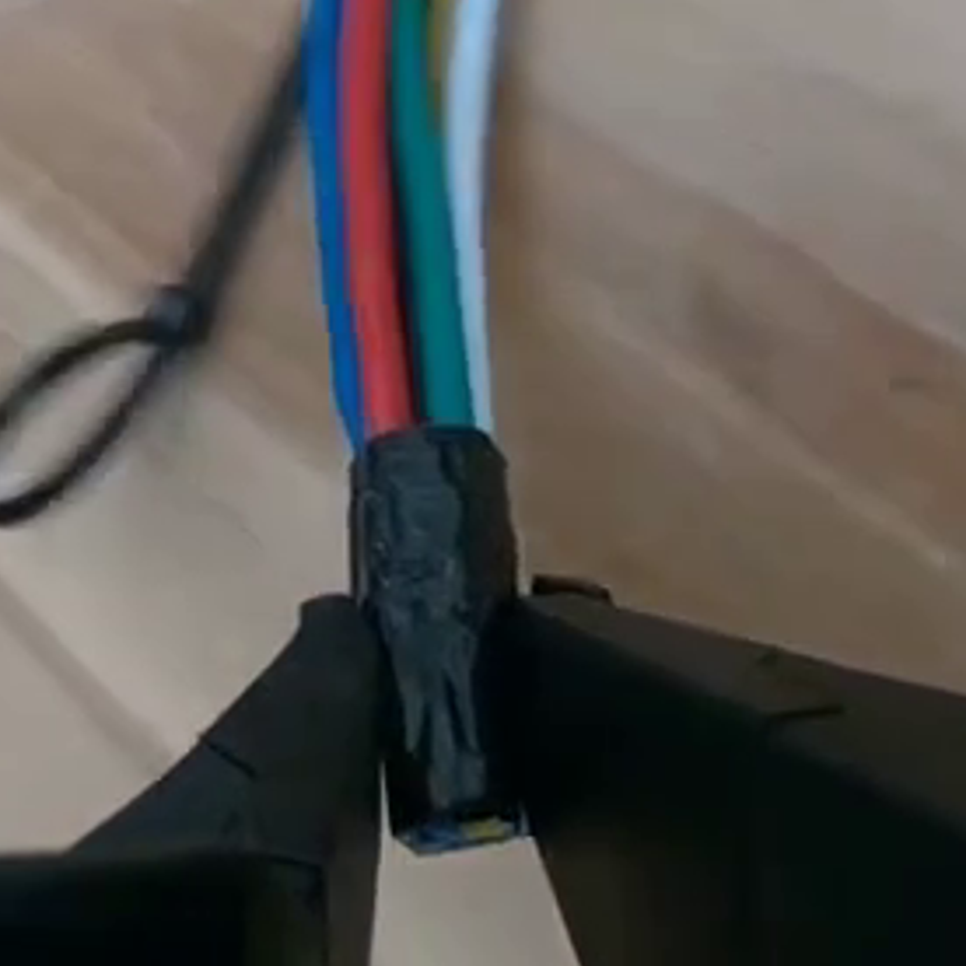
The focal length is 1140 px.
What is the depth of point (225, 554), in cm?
15.4
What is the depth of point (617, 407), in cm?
12.6
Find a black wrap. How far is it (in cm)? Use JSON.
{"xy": [435, 533], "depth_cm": 10.2}
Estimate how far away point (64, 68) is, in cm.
16.0
